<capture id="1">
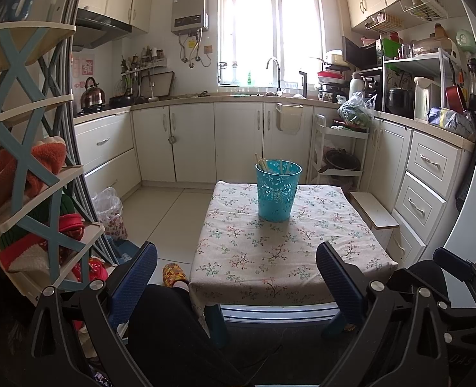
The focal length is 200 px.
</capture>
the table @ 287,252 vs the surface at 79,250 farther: The table @ 287,252.
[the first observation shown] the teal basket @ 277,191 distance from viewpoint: 21.1 inches.
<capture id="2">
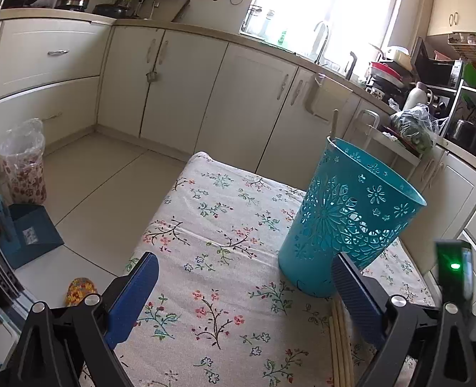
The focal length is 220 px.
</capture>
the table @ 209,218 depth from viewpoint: 11.4 inches.
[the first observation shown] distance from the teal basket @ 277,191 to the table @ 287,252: 6.7 inches.
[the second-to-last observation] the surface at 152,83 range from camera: 66.8 inches.
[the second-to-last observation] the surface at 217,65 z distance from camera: 66.4 inches.
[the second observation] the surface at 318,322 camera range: 7.9 inches.
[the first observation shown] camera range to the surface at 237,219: 23.6 inches.
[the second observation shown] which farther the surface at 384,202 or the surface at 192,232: The surface at 192,232.
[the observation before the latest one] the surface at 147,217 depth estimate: 52.9 inches.
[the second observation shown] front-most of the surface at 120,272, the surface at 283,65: The surface at 120,272.
